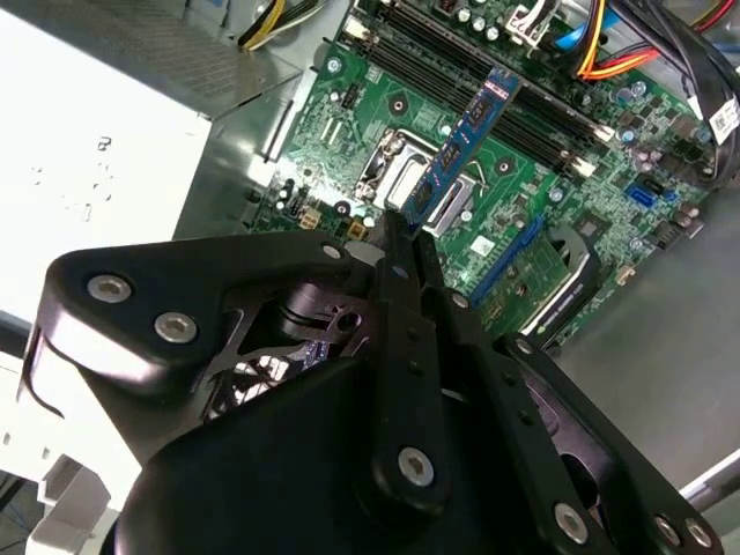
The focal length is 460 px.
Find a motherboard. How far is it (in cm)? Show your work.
Position in the image: (582, 184)
Edges: (316, 80), (680, 236)
Span in the image = √((680 − 316)² + (236 − 80)²) = 396 px
Actual span ≈ 24.5 cm
Distance = focal length × actual span / span in the image = 460 × 24.5 / 396 = 28.5 cm
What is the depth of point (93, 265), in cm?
7.6
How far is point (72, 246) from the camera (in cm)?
16.6
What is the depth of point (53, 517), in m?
0.30
